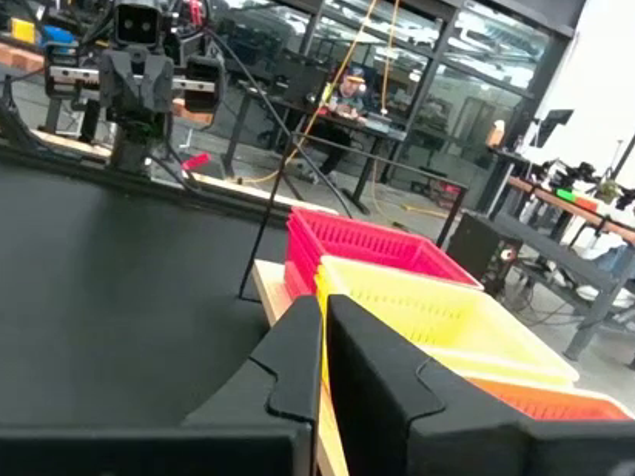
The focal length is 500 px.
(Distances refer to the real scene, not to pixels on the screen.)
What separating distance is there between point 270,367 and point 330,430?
0.853 feet

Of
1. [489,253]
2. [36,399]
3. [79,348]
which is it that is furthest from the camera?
[489,253]

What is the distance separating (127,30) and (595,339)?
3525 millimetres

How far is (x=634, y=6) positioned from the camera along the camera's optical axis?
3.945 m

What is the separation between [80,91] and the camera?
517 millimetres

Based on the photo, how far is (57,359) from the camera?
13.24 inches

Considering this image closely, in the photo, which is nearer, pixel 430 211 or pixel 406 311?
pixel 406 311

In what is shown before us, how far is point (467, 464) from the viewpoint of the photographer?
0.143 feet

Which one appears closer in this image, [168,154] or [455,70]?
[168,154]

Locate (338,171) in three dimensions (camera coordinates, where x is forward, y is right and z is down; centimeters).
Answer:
(435.5, 17.1, -57.0)

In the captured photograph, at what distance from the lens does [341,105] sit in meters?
3.907

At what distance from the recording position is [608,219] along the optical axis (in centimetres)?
285.2

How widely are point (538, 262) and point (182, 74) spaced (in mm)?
3592

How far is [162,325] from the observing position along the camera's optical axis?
1.376 feet

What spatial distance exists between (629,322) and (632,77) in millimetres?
1835

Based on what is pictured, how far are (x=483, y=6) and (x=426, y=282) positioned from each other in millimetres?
4393

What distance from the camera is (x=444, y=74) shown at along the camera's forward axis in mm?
4254

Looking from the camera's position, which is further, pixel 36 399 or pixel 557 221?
pixel 557 221

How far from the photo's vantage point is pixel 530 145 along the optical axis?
382.9 cm

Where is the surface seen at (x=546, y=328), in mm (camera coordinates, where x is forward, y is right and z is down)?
(3268, 1452, 580)

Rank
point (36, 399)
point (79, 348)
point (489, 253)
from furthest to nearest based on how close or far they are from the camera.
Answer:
point (489, 253), point (79, 348), point (36, 399)

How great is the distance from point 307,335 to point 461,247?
146.67 inches

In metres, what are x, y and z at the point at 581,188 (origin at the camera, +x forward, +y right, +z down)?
(3.288, 1.680, -0.314)
